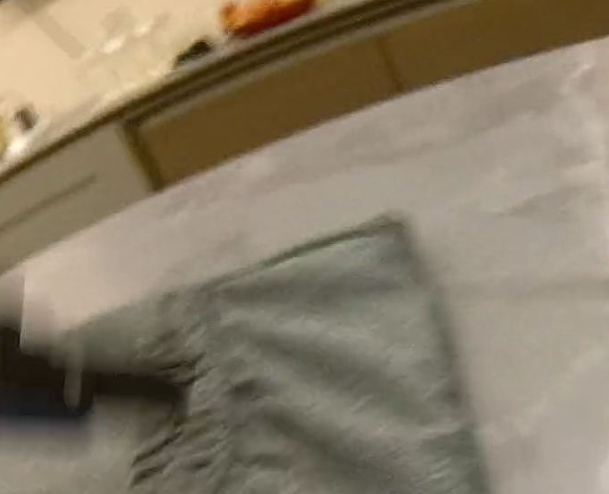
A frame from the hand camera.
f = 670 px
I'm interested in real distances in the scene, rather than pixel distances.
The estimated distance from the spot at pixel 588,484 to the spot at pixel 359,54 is 4.2 feet.
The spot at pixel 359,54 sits 4.5 feet from the camera.
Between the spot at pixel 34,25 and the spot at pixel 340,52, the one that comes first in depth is the spot at pixel 340,52.
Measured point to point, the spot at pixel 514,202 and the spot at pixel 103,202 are 4.7 feet apart.
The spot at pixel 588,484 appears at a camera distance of 0.6 feet.
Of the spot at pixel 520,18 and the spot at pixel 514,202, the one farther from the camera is the spot at pixel 520,18.
